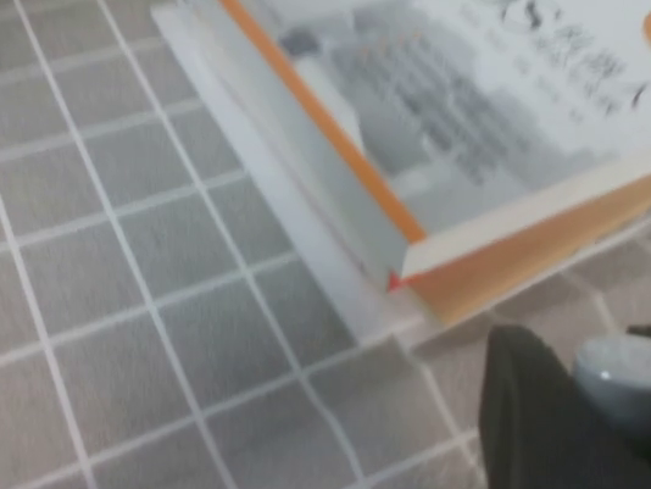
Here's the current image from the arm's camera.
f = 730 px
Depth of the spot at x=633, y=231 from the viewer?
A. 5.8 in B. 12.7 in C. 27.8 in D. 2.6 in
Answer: B
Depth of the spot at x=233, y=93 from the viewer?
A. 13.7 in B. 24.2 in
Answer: A
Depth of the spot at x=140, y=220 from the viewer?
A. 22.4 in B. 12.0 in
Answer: B
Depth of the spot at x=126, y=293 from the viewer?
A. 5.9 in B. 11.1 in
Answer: B
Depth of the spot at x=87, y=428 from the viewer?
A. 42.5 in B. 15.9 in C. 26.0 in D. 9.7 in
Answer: D
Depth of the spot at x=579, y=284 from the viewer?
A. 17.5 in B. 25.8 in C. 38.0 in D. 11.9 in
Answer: D
